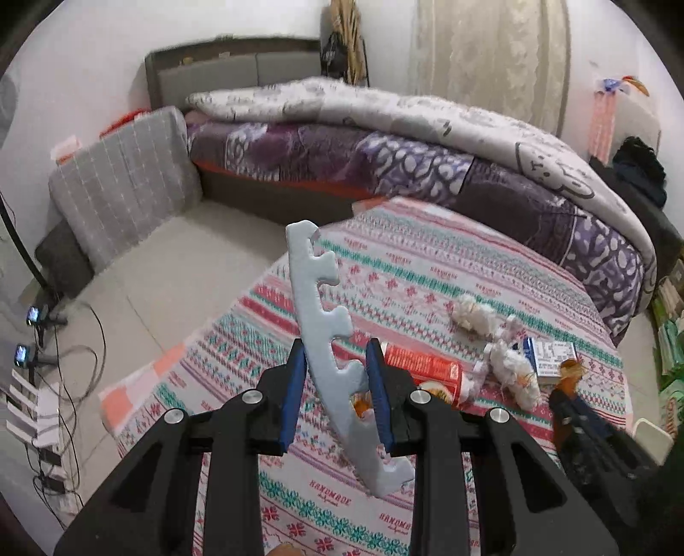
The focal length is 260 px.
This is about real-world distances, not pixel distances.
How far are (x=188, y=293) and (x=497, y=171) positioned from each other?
89.7 cm

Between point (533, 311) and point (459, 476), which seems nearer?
point (459, 476)

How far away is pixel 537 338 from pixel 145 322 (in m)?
0.934

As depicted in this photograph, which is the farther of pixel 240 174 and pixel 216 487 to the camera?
pixel 240 174

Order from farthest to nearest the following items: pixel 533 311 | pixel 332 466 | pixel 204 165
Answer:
pixel 204 165 → pixel 533 311 → pixel 332 466

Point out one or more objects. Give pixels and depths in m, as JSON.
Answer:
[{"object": "grey cushion", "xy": [124, 193], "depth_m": 0.787}, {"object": "tipped red cup", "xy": [421, 368], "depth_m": 0.224}, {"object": "patterned tablecloth", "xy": [428, 265], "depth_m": 0.369}]

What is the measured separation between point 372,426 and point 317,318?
0.183 ft

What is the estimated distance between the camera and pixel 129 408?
0.220m

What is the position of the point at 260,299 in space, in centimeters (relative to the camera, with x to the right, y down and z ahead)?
(-10.0, 2.1, 33.7)

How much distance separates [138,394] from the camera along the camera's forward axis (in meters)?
0.236

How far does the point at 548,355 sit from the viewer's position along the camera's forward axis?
0.238 metres

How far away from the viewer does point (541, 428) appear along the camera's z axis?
193mm

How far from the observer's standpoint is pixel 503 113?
5.270ft

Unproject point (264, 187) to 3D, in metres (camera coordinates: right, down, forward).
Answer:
(-0.253, -0.337, 0.860)

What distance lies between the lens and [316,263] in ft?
0.410

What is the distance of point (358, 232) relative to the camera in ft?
1.398

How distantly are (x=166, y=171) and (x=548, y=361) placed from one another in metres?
1.361

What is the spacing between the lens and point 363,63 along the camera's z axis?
1893mm
